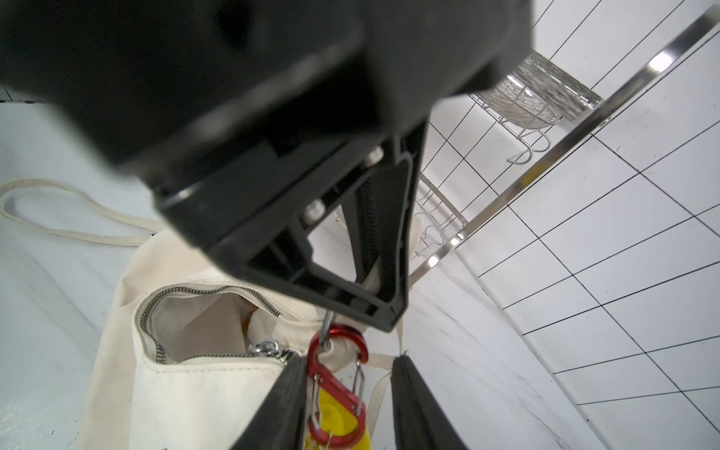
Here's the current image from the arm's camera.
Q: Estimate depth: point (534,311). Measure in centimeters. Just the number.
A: 50.1
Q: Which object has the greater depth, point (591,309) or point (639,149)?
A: point (591,309)
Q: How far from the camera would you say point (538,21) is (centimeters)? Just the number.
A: 40.6
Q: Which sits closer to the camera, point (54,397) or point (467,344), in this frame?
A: point (54,397)
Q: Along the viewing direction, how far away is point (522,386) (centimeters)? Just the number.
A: 43.1
